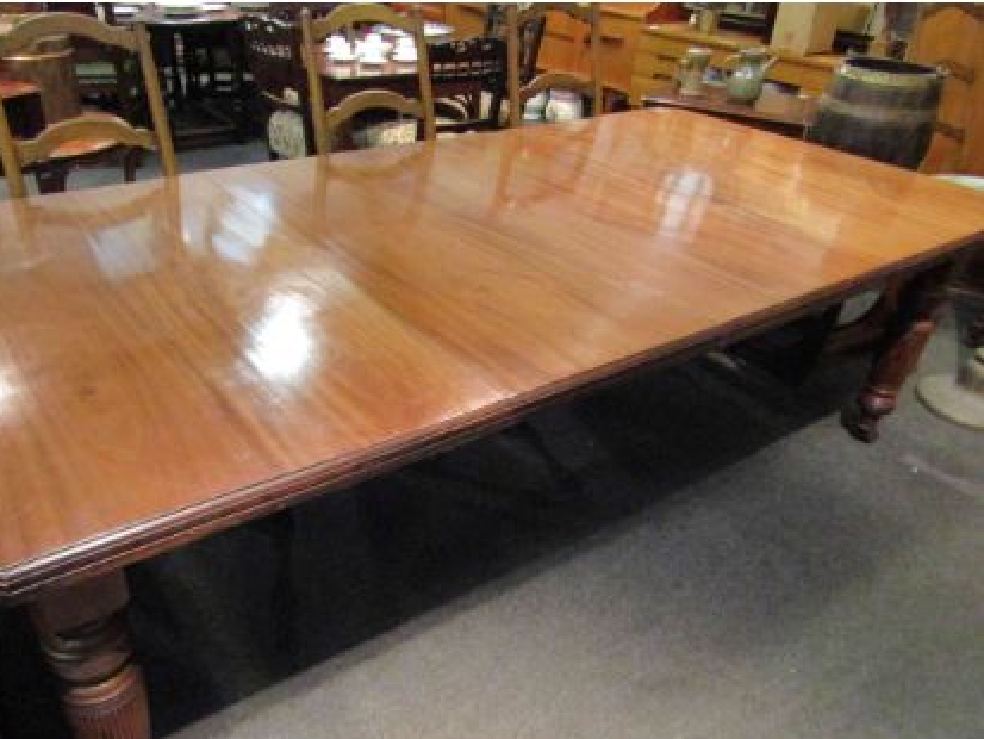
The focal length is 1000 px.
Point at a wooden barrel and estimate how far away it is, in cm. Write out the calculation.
Pixel: (880, 110)
Opposite edges: (816, 118), (939, 101)
Span in the image = √((939 − 816)² + (118 − 101)²) = 124 px
Physical span ≈ 42.5 cm
Depth = focal length × physical span ÷ span in the image = 1000 × 42.5 ÷ 124 = 342.7 cm
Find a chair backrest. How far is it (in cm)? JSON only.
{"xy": [75, 125], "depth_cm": 273.2}
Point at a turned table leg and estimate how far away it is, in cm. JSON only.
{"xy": [103, 699], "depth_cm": 195.1}
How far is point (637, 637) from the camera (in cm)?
267.0
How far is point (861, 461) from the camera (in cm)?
330.3
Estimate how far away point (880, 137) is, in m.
3.392
